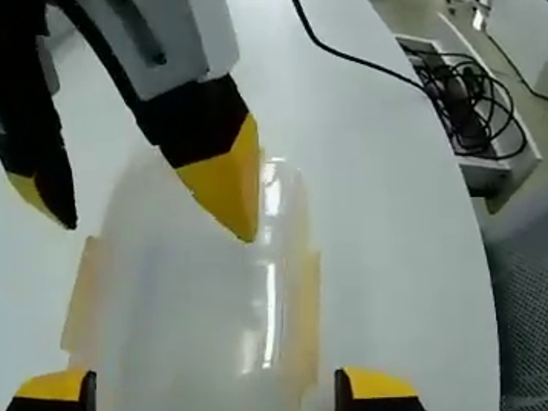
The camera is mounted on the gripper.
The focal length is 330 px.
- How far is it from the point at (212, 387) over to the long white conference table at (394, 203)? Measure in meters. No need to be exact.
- About 0.19m apart.
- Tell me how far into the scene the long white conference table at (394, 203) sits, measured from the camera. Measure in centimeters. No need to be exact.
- Maybe 25cm.
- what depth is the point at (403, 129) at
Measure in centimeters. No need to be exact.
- Estimated at 29cm.
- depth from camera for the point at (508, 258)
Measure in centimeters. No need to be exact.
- 22cm.
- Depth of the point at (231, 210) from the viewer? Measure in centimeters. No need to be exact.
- Roughly 10cm.
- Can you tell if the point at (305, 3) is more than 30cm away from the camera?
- Yes.
